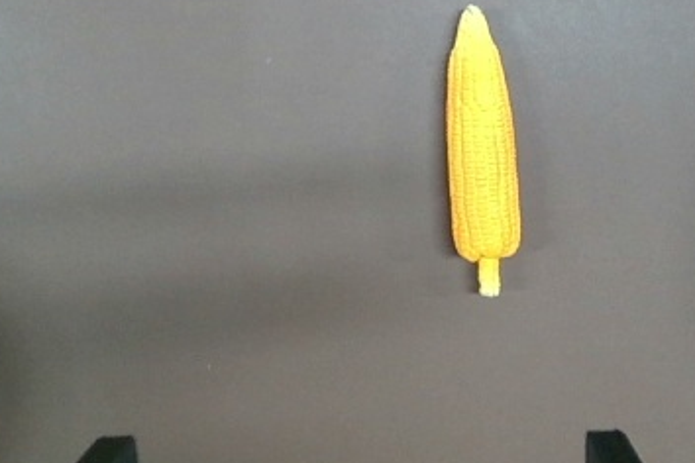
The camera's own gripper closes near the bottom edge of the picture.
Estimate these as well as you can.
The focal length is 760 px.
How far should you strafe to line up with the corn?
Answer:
Probably 6.1 cm right.
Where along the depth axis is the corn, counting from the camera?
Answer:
It's about 52.9 cm away.
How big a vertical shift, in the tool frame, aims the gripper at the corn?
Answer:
2.1 cm up in the wrist view.
